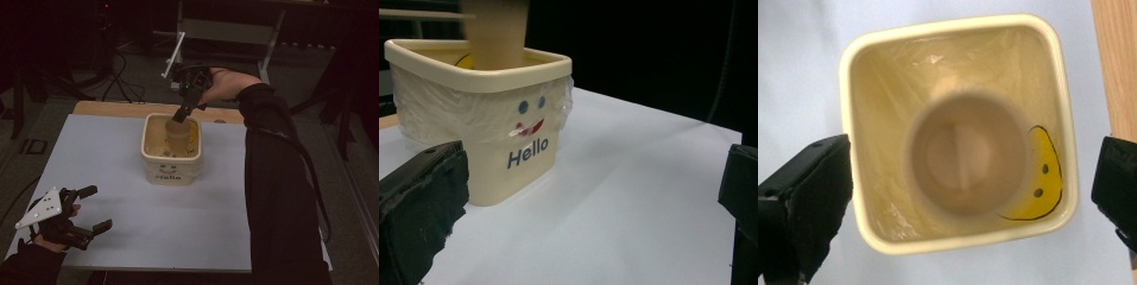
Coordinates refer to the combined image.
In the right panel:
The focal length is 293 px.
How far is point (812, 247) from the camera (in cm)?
7.0
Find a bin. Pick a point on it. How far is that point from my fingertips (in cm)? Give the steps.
Where the fingertips would meet: at (965, 153), depth ≈ 11.2 cm
Bin: at (860, 143), depth ≈ 20.9 cm
Forward = object depth − fingertip depth = 20.9 − 11.2 = 9.7 cm
Right of the fingertips ≈ -6.8 cm
Down from the fingertips ≈ -0.2 cm
Total distance = √(forward² + right² + down²) = √(9.7² + (-6.8)² + (-0.2)²) = 11.8 cm
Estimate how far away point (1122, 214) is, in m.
0.079
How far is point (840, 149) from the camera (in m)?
0.083
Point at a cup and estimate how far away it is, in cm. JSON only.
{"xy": [967, 152], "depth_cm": 33.8}
